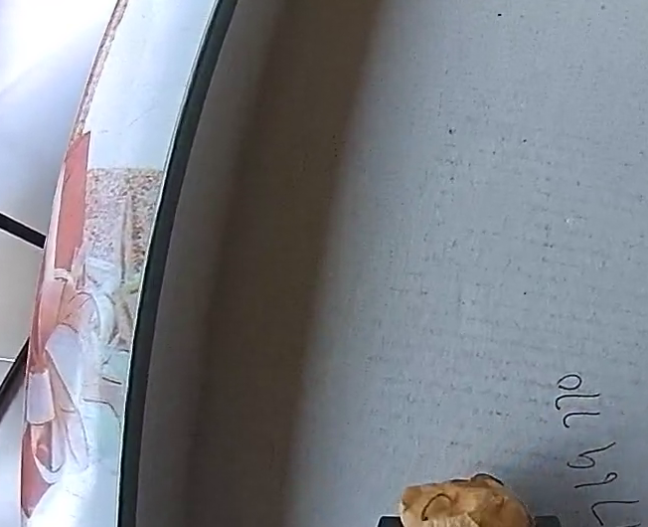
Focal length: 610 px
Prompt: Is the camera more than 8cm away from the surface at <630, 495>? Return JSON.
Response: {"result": true}

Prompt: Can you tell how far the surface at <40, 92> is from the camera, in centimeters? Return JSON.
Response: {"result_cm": 85.9}

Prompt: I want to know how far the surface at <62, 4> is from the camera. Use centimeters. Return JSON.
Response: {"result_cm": 88.2}

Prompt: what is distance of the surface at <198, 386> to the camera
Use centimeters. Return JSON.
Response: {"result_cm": 13.4}

